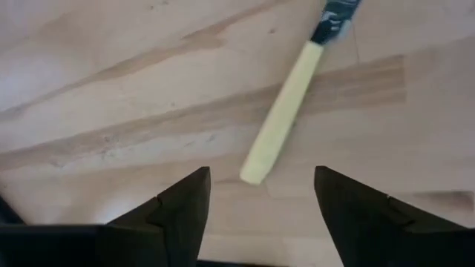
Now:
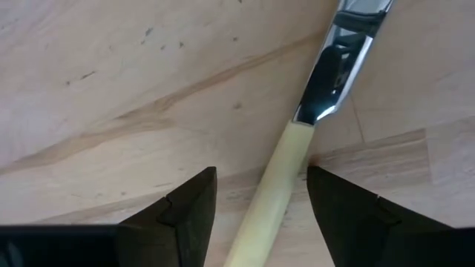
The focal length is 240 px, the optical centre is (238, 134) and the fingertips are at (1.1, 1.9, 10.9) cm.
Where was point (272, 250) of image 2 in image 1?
[276, 164]
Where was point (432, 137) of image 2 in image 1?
[408, 62]
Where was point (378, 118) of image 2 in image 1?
[371, 43]
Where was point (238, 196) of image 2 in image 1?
[260, 109]
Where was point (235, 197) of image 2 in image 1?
[258, 109]
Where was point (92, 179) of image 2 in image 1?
[152, 91]
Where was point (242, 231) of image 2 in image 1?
[255, 144]
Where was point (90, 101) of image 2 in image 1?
[165, 22]
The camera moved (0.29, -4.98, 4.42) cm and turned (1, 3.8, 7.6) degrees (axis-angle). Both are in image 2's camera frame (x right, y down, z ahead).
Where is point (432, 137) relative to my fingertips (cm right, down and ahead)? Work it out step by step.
Match in image 1: (408, 62)
Lens distortion: small
Without the rotation = (408, 62) rotated by (-1, -3.8, -7.6) degrees = (374, 50)
Shift in y = 50 - 137 = -87 px
Pixels from centre = 50 - 134 = -84 px
Depth = (focal length * move down - pixels from centre * move ahead) / shift = (240 * (-4.98) - (-84) * 4.42) / (-87) = (-1195.2 - (-371.28)) / (-87) = -823.92 / (-87) = 9.5 cm
Right of the camera = (x - centre x) * depth / focal length = (432 - 238) * 9.5 / 240 = 7.7 cm
Down from the camera = (y - centre y) * depth / focal length = (137 - 134) * 9.5 / 240 = 0.1 cm
Offset = (right, down, depth) - fingertips = (7.7, 0.1, 9.5) - (1.1, 1.9, 10.9) = (6.6, -1.8, -1.4) cm
Between the fingers? no
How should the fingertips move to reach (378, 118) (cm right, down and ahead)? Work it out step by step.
Match in image 1: (371, 43)
Lens distortion: small
Without the rotation = (371, 43) rotated by (-1, -3.8, -7.6) degrees = (338, 35)
Shift in y = 35 - 118 = -83 px
Pixels from centre = 35 - 134 = -99 px
Depth = (focal length * move down - pixels from centre * move ahead) / shift = (240 * (-4.98) - (-99) * 4.42) / (-83) = (-1195.2 - (-437.58)) / (-83) = -757.62 / (-83) = 9.1 cm
Right of the camera = (x - centre x) * depth / focal length = (378 - 238) * 9.1 / 240 = 5.3 cm
Down from the camera = (y - centre y) * depth / focal length = (118 - 134) * 9.1 / 240 = -0.6 cm
Offset = (right, down, depth) - fingertips = (5.3, -0.6, 9.1) - (1.1, 1.9, 10.9) = (4.2, -2.5, -1.8) cm
Between the fingers? no
